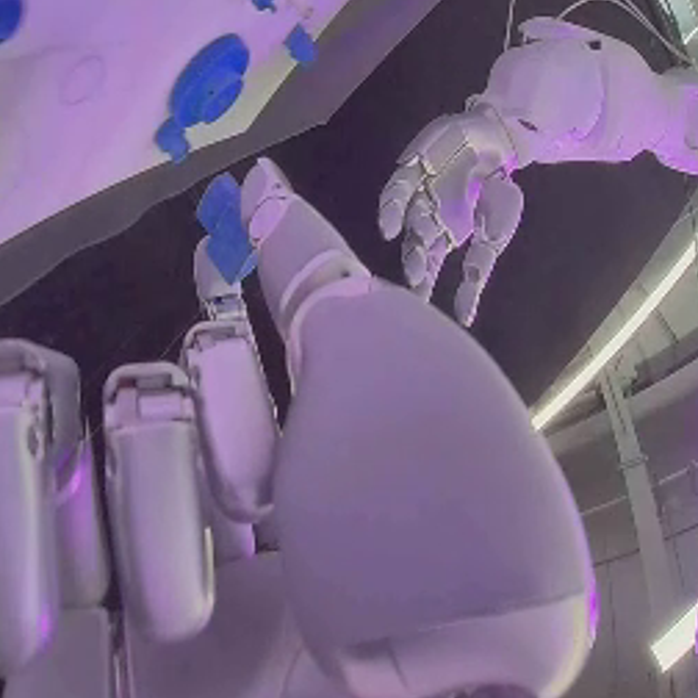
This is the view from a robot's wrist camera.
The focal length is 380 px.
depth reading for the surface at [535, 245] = 43.8 in
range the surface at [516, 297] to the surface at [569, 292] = 8.6 in
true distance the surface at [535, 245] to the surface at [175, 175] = 44.0 in
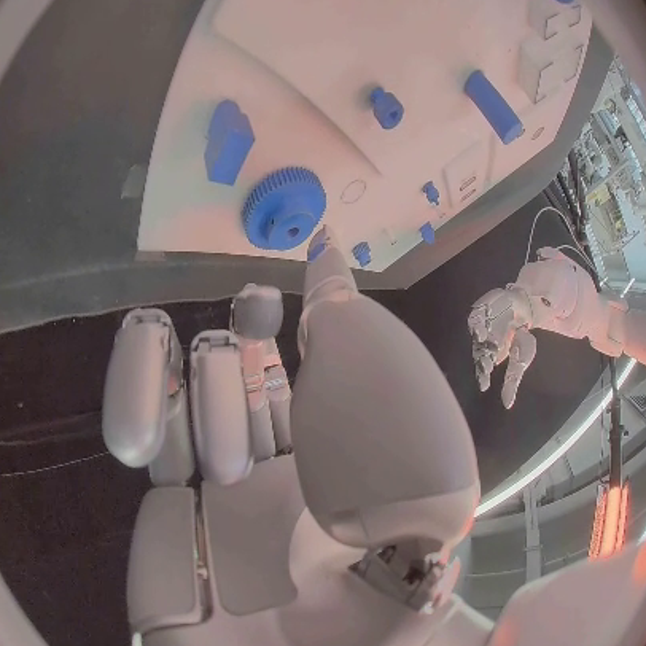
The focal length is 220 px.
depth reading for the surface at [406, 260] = 16.9 in
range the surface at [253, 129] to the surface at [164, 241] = 3.2 in
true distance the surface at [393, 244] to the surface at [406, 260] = 5.3 in
